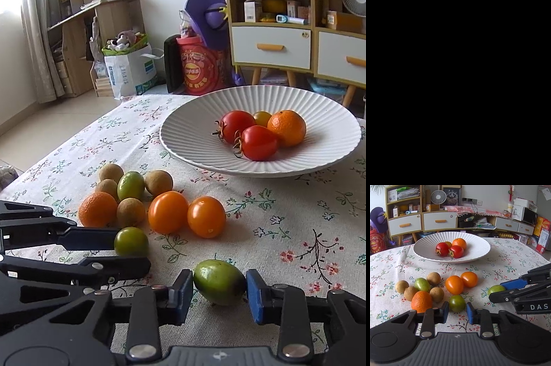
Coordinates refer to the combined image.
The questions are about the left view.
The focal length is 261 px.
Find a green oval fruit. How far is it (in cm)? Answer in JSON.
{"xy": [219, 281], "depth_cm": 13.6}
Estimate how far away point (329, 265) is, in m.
0.17
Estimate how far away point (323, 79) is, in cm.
98.7
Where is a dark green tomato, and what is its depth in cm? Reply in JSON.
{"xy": [131, 242], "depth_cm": 17.9}
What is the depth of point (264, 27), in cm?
87.1
